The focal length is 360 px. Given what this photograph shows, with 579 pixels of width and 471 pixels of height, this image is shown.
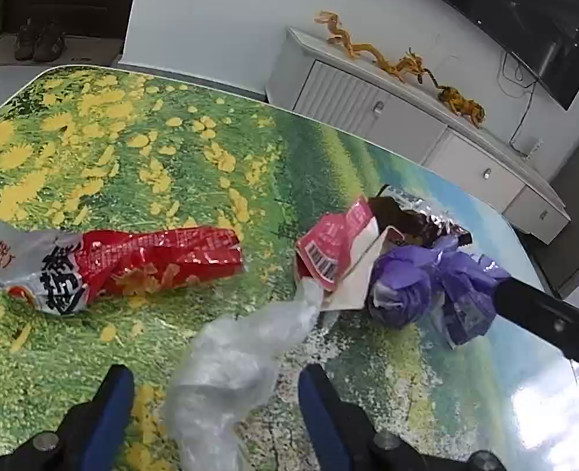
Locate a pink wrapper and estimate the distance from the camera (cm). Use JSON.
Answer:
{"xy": [332, 246], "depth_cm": 18.1}

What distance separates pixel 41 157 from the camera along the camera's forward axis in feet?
0.593

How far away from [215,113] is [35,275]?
22.2 cm

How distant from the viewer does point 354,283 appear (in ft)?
0.570

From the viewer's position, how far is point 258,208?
223mm

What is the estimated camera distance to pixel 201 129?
0.267 m

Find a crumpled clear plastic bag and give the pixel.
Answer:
[222,409]

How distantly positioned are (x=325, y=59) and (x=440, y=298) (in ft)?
3.408

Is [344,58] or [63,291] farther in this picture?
[344,58]

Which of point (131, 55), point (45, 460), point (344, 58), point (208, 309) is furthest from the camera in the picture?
point (131, 55)

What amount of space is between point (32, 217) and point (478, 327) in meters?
0.256

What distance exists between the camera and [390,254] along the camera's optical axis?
198mm

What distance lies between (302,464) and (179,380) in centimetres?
6.4

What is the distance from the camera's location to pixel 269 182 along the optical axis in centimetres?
24.9

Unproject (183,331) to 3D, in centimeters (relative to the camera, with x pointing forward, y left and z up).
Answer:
(14.4, 4.5, -4.1)

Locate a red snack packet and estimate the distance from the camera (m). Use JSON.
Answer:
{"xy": [129, 269], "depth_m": 0.132}

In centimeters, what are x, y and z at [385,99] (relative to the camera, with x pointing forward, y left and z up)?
(116.5, -35.0, 47.6)

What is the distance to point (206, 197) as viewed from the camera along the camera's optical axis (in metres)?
0.211

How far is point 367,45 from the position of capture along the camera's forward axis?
1197mm

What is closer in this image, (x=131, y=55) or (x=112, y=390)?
(x=112, y=390)
